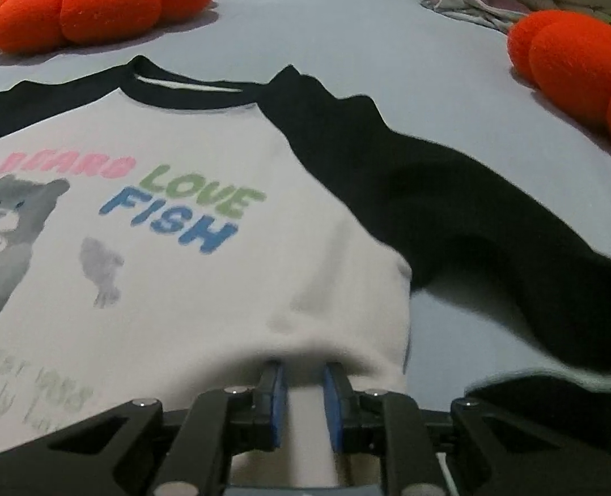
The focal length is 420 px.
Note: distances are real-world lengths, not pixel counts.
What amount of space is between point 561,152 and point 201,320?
1.135 ft

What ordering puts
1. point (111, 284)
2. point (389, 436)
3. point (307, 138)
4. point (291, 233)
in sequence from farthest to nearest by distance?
point (307, 138) → point (291, 233) → point (111, 284) → point (389, 436)

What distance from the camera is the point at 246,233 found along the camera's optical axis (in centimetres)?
21.5

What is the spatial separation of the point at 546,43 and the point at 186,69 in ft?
1.278

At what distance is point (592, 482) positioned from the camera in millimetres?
48

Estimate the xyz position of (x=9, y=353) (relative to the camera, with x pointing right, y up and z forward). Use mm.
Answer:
(-130, -44, 148)

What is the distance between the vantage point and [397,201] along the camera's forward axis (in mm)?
233

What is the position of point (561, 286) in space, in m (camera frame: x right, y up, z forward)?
(0.132, -0.018, 0.188)

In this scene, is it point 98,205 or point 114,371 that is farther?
point 98,205

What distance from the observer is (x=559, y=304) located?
0.184 meters

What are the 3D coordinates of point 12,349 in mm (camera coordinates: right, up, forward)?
(-129, -43, 149)

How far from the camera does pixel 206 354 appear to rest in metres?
0.149

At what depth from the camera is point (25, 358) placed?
5.82 inches

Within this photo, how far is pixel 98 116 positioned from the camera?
298 mm

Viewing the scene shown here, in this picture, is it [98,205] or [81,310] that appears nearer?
[81,310]

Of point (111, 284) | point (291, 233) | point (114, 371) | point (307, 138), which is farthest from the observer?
point (307, 138)

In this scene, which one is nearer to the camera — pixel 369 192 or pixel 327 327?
pixel 327 327

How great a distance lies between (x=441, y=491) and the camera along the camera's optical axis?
54 millimetres

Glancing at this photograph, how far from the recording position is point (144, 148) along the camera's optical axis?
269 mm

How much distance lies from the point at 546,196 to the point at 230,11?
540mm

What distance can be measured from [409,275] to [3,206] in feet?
0.798

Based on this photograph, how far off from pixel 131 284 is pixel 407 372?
12.9cm

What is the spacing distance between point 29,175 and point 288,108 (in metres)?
0.194
